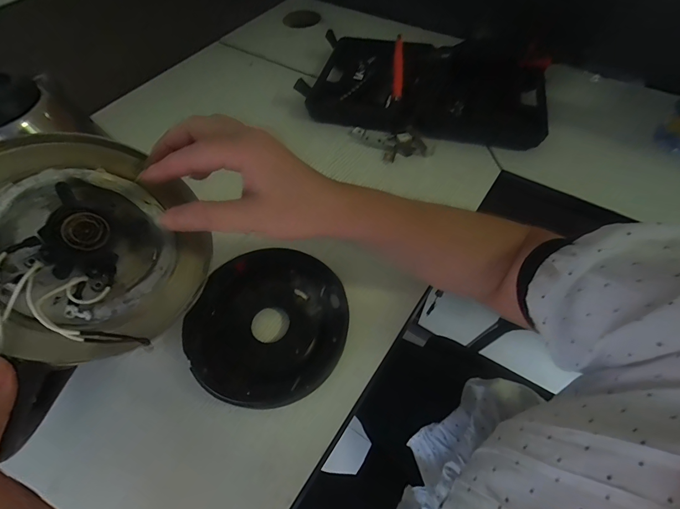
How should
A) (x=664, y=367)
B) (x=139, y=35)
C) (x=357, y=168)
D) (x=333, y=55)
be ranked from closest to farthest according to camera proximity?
(x=664, y=367)
(x=357, y=168)
(x=333, y=55)
(x=139, y=35)

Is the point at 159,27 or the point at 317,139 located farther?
the point at 159,27

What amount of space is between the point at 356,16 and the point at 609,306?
0.72 meters

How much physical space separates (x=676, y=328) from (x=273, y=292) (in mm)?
309

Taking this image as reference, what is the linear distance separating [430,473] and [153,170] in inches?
18.80

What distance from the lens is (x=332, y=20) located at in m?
0.72

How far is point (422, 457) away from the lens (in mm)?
469

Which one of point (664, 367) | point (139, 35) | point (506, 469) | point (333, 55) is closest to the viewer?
point (664, 367)

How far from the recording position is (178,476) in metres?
0.28

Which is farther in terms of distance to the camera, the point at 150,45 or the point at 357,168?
the point at 150,45

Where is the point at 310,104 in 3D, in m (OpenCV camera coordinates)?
(-0.043, -0.221, 0.504)

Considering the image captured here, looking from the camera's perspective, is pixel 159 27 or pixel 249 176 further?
pixel 159 27

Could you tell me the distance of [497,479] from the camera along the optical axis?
23.7 centimetres

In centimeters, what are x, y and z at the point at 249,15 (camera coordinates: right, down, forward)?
(-21.0, -55.4, 79.2)

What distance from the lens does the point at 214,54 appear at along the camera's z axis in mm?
645

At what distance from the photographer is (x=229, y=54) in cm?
63.6

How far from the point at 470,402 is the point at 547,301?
0.945 ft

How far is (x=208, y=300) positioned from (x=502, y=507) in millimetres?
305

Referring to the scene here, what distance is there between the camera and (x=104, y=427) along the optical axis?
29.6 centimetres

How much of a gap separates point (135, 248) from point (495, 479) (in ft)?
0.99

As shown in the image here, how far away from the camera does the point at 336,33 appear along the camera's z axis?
0.74 m

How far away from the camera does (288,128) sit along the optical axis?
528 mm

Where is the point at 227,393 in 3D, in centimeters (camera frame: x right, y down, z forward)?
(-10.1, 12.5, 30.9)
